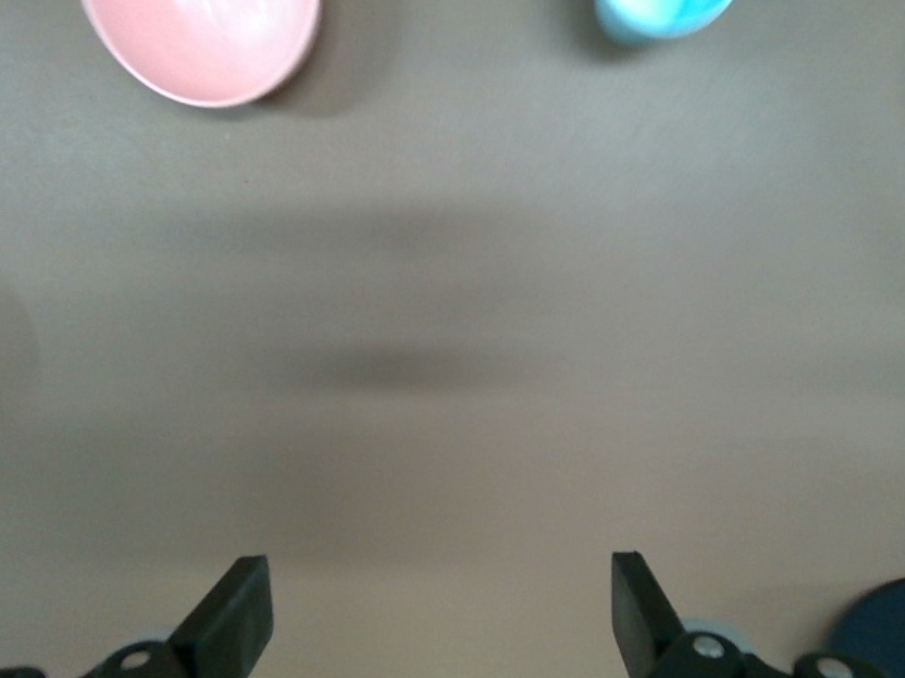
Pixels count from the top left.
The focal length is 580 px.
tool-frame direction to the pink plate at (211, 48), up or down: up
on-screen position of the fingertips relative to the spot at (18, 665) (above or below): above
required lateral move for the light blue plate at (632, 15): right
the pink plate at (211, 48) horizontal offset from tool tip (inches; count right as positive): -6.4
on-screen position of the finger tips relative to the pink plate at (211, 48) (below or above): below
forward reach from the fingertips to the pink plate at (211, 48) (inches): 9.4
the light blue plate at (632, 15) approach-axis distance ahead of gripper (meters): 0.175
